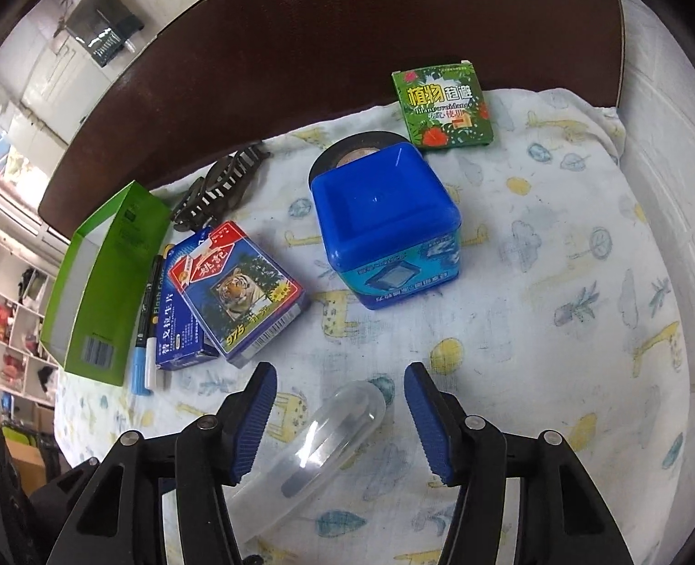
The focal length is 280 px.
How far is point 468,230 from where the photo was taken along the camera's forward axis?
0.144m

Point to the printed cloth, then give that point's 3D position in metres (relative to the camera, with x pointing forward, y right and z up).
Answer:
[547,303], at (0.112, 0.098, -0.009)

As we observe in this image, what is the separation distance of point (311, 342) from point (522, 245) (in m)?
0.126

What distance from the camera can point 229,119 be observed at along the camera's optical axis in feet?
0.645

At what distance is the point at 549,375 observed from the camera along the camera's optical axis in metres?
0.099

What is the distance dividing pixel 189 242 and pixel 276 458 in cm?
17.4

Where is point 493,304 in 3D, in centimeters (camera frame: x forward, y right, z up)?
(12.3, 7.0, -1.0)

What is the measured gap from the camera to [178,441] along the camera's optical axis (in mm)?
60

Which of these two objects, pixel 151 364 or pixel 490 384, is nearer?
pixel 490 384

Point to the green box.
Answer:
(96, 280)

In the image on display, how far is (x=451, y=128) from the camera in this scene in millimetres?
156

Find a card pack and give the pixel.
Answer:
[237, 289]

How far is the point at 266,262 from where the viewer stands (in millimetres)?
158

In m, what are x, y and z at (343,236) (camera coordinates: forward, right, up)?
(0.102, -0.001, 0.017)

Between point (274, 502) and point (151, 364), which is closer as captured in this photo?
point (274, 502)

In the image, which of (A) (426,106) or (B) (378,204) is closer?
(B) (378,204)

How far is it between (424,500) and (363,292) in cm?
10.0

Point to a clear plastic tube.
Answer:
[317,444]

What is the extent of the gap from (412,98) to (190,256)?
0.595 feet

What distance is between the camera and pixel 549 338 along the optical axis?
0.106 metres

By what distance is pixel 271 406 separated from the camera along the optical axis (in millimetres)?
104
